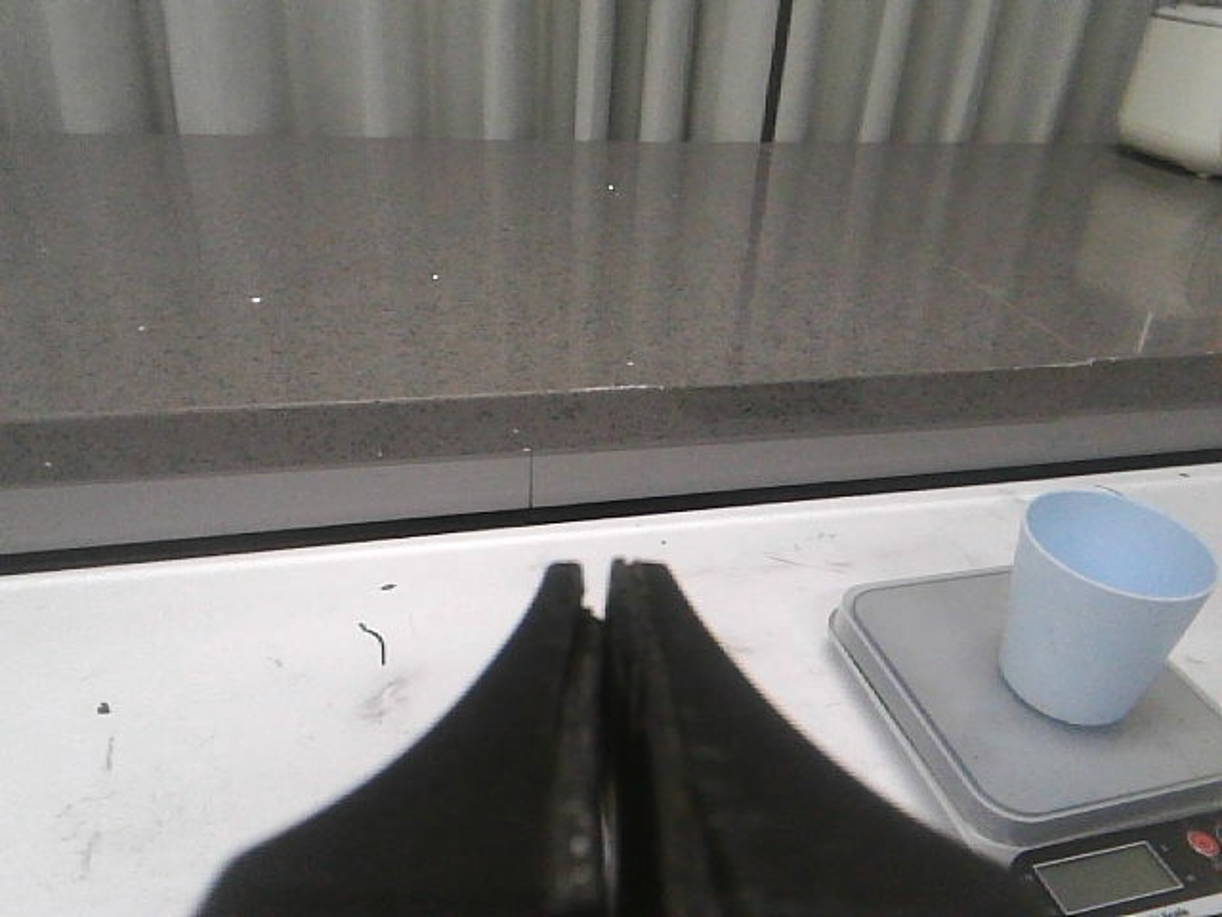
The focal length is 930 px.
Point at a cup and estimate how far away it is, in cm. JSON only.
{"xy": [1098, 602], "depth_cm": 37.0}
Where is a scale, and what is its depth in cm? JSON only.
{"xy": [993, 726], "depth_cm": 41.0}
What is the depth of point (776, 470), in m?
0.615
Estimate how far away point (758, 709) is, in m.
0.084
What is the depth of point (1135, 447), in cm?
68.0
